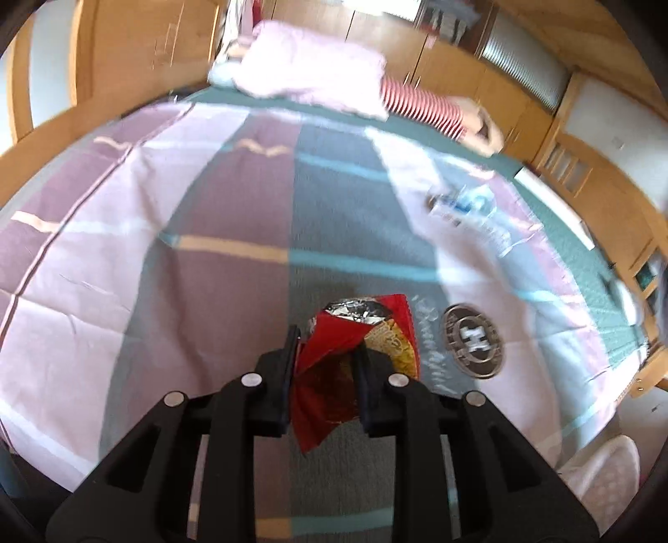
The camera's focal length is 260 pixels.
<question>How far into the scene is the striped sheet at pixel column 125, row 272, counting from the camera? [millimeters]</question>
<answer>About 163 mm from the camera.</answer>
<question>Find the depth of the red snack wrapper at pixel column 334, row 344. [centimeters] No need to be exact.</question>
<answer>Maybe 10 cm.</answer>
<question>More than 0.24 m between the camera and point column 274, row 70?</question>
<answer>Yes</answer>
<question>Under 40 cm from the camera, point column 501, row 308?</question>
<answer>Yes</answer>
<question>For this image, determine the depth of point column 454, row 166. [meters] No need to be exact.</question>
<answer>It's roughly 0.53 m from the lens.</answer>
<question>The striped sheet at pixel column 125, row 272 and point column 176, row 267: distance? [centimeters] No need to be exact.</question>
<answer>Somewhere around 5 cm.</answer>
